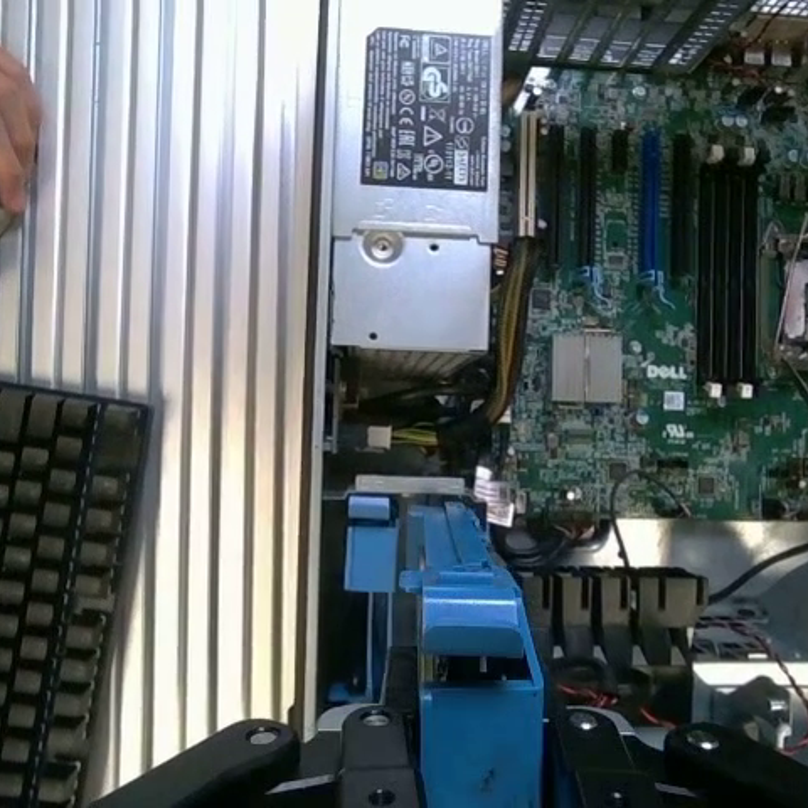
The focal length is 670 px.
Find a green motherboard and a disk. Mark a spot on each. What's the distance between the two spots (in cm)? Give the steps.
Green motherboard: pixel (716, 303), depth ≈ 41.5 cm
Disk: pixel (463, 632), depth ≈ 10.6 cm
Gap across the image ≈ 21.1 cm
Depth gap = 41.5 − 10.6 = 30.9 cm
Total distance = √(gap across the image² + depth gap²) = √(21.1² + 30.9²) = 37.4 cm
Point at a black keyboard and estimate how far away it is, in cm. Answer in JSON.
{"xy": [10, 590], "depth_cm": 36.9}
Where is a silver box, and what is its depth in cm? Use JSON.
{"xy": [413, 187], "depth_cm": 25.9}
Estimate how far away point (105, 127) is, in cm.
41.5
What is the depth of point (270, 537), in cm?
41.9
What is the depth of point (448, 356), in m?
0.28
